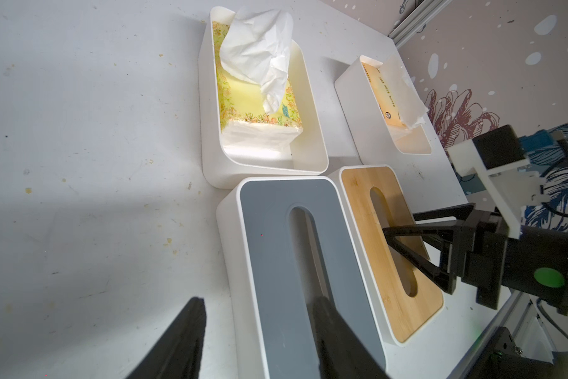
remaining stroke from the gripper tips to the tissue paper at (255, 46) (centimeters): 19.8
closer to fingertips, the yellow floral tissue pack at (251, 129) vs the white box at (304, 158): yellow floral tissue pack
claw alignment to the tissue paper at (255, 46) (centimeters; positive means right and up): -0.6, +10.9
